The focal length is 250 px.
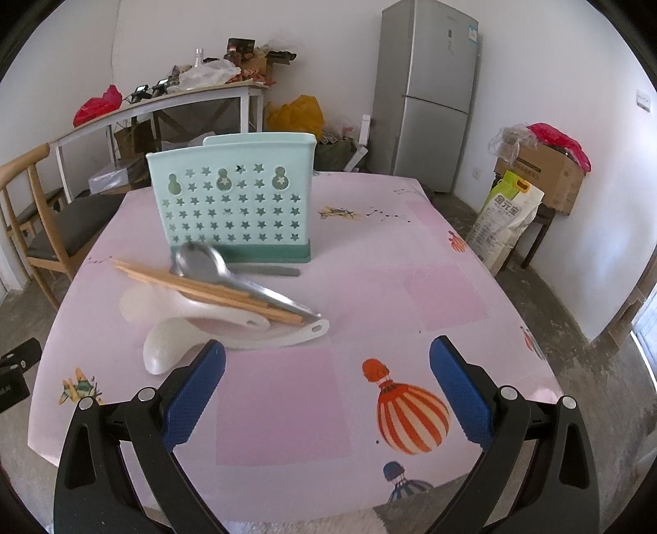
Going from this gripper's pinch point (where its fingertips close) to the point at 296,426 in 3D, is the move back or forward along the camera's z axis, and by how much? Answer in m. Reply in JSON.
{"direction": "forward", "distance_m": 0.029}

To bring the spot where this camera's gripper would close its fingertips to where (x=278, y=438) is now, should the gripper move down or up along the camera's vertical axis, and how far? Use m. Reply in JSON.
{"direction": "down", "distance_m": 0.082}

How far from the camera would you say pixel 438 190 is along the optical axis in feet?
6.241

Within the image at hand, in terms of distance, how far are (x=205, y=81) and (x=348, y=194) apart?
85.7 centimetres

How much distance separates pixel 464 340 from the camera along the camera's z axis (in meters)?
0.227

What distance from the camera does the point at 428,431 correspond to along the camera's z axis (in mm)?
155

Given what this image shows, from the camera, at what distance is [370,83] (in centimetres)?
172.2

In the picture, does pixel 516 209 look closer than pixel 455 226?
Yes

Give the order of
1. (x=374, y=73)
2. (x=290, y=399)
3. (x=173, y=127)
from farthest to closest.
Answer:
(x=374, y=73) → (x=173, y=127) → (x=290, y=399)

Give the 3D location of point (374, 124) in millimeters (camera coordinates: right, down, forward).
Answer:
(423, -1267, 1884)

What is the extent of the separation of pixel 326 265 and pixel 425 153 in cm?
178.1

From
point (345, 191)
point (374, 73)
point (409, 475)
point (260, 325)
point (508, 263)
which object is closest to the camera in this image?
point (409, 475)

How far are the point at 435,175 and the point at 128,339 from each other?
6.943ft

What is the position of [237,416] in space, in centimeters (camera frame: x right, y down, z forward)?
(-6.6, 10.8, 15.9)

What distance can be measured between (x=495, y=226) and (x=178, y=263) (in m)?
1.260

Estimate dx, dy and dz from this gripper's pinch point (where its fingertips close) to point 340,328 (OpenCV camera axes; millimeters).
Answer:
(13, 17, 106)

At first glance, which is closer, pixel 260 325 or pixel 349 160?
pixel 260 325

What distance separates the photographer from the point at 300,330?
22.7 centimetres

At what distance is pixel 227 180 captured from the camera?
0.236 metres

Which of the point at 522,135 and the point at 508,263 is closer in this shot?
the point at 522,135

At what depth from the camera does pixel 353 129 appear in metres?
1.967

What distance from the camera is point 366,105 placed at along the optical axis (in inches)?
72.68

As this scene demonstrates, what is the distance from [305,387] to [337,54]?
2320 millimetres

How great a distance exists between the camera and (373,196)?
1.608 ft

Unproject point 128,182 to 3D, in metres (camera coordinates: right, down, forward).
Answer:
(-1.051, -0.478, 0.984)

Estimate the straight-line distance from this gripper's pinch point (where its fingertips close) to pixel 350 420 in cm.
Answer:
8.4

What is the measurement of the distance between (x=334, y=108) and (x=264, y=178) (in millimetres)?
2057
